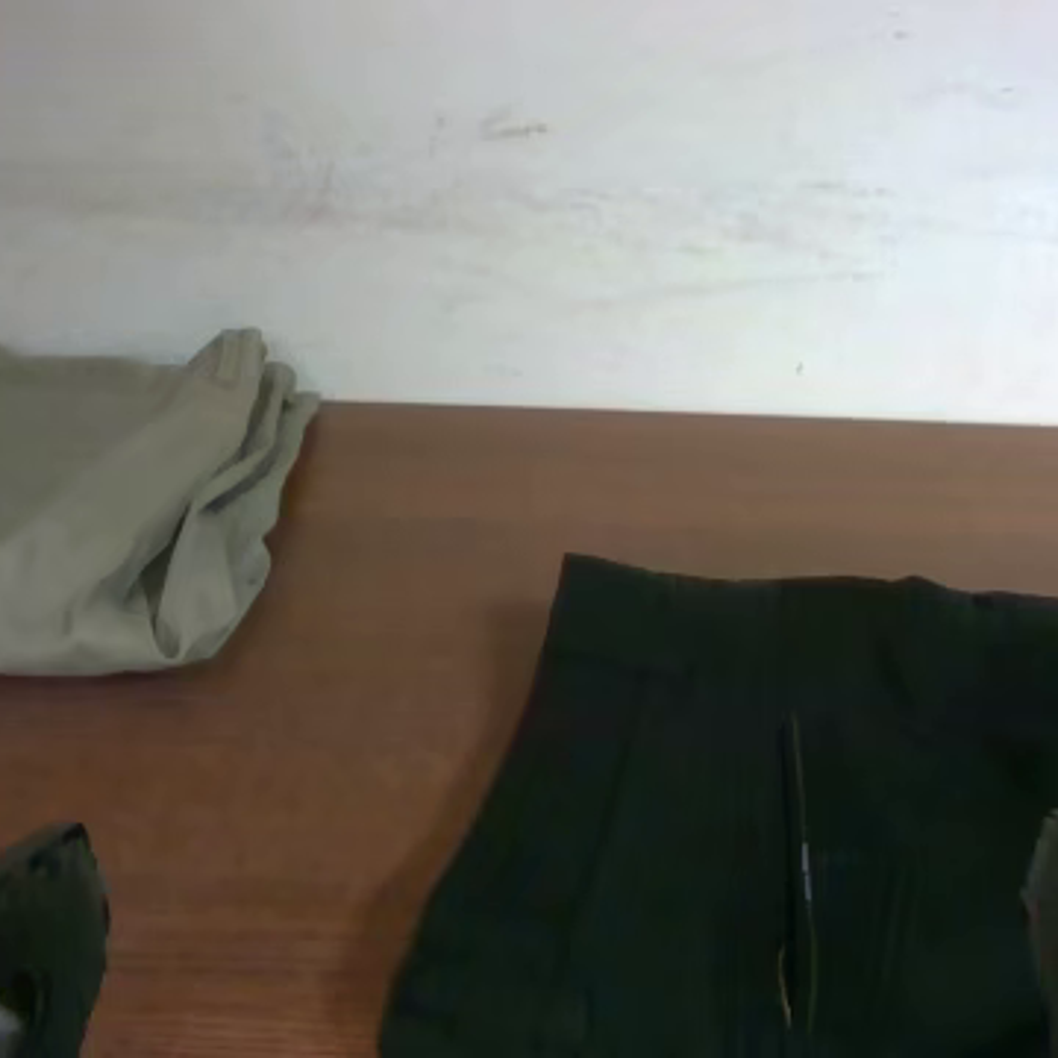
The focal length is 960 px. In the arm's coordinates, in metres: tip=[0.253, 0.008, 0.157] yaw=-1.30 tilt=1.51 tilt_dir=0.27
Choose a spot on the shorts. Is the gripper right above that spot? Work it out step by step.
Shorts: at (983, 794)
Where the gripper would land: below the image
Gap right in the image: about 0.152 m
Gap up in the image: about 0.183 m
Image right, in the arm's axes = (cos(yaw), sin(yaw)) = (cos(-1.30), sin(-1.30)) = (0.267, -0.964)
Image up, in the arm's axes = (-sin(yaw), cos(yaw)) = (0.964, 0.267)
Move = gap right * image right + gap up * image up = 0.152 * (0.267, -0.964) + 0.183 * (0.964, 0.267) = (0.217, -0.098) m
New position = tip + move = (0.253, 0.008) + (0.217, -0.098) = (0.470, -0.090) m
Distance to move = sqrt(0.217^2 + (-0.098)^2) = 0.238 m
Lined up (within 0.02 m)? 0.238 >= 0.02, so no
